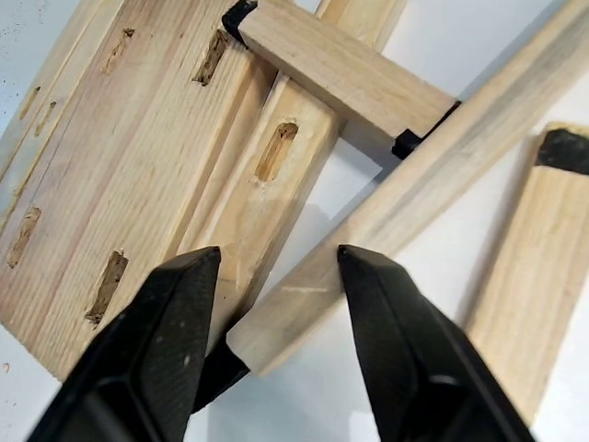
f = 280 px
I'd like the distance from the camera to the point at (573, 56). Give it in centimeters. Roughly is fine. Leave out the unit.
10
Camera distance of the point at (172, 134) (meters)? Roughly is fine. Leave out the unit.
0.14
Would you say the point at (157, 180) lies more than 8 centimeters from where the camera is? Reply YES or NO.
YES
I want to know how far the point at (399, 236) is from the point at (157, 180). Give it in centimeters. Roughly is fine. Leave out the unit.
11
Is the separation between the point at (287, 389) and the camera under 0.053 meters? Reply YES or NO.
NO
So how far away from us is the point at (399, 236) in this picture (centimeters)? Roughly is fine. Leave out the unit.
10
